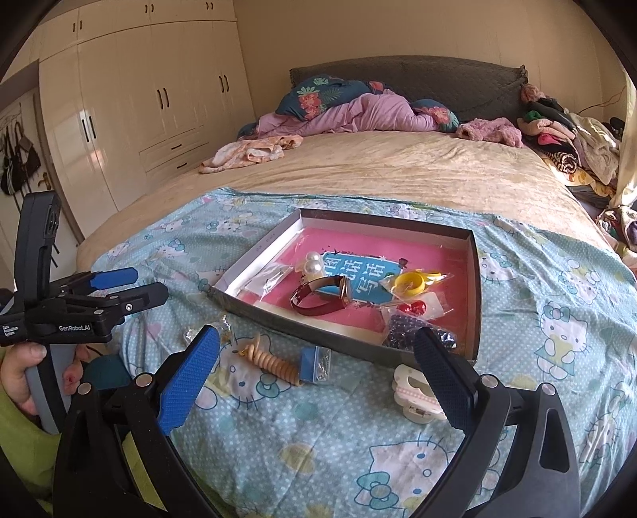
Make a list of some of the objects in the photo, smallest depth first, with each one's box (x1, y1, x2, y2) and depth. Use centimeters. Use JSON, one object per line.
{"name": "white hair claw clip", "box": [392, 365, 447, 424], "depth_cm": 17.5}
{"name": "clear plastic packet", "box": [299, 346, 331, 384], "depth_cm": 19.5}
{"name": "clear plastic packet", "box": [381, 306, 457, 351], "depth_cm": 21.3}
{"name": "beige spiral hair tie", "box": [240, 334, 301, 386], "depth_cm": 22.2}
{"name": "red heart hair clip", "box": [398, 300, 426, 315], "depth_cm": 23.7}
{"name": "clear plastic packet", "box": [381, 290, 453, 324], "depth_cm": 24.3}
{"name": "yellow hair tie", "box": [393, 270, 444, 298], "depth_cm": 25.2}
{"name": "clear plastic packet", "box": [379, 269, 451, 302], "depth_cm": 25.6}
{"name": "dark red wristwatch", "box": [290, 275, 352, 316], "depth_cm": 26.4}
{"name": "clear plastic packet", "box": [184, 314, 234, 346], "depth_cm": 26.6}
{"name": "shallow cardboard box", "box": [212, 209, 481, 368], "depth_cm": 30.4}
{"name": "clear plastic packet", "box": [244, 262, 294, 299], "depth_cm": 31.6}
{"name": "pink blanket", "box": [456, 118, 524, 148], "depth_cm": 91.0}
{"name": "pink blanket", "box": [243, 90, 438, 139], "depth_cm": 121.6}

